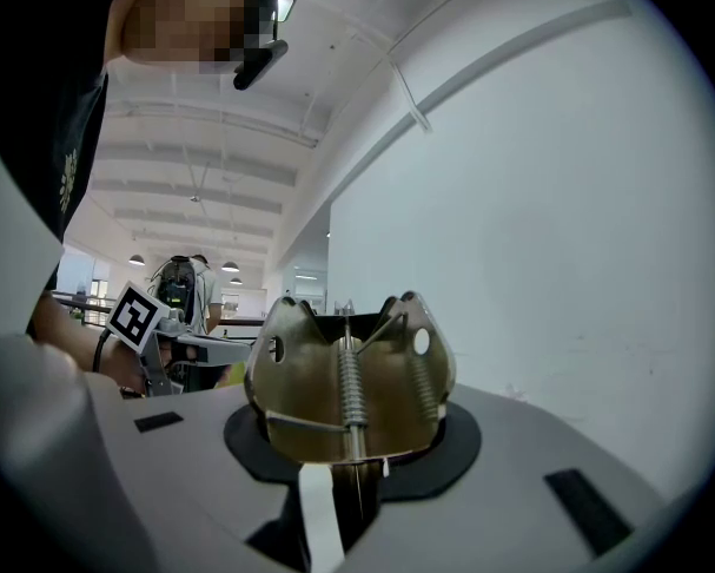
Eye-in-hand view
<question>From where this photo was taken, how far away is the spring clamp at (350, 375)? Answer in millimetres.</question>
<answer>100 millimetres.</answer>
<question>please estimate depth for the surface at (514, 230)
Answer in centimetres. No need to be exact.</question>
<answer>39 centimetres.</answer>
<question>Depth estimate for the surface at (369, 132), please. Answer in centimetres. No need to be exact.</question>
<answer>97 centimetres.</answer>
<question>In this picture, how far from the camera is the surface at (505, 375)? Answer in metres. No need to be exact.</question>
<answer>0.37 metres.</answer>
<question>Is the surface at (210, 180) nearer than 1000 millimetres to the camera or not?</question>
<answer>Nope.</answer>
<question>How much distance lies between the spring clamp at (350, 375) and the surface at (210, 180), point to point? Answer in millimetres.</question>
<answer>4391 millimetres.</answer>
